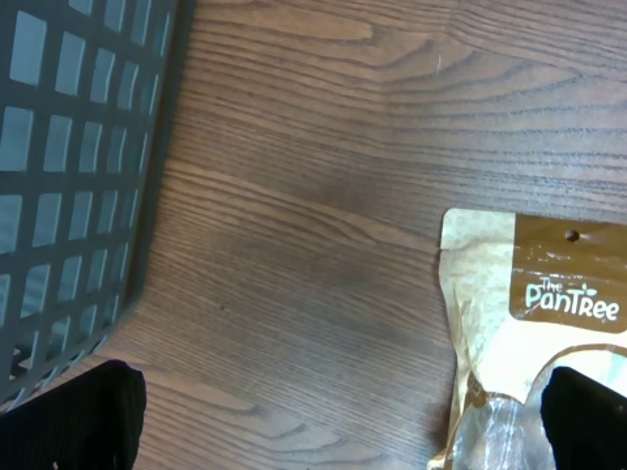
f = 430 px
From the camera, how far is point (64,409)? 75 mm
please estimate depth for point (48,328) 231 mm
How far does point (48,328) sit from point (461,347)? 234 mm
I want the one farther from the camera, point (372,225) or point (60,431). point (372,225)
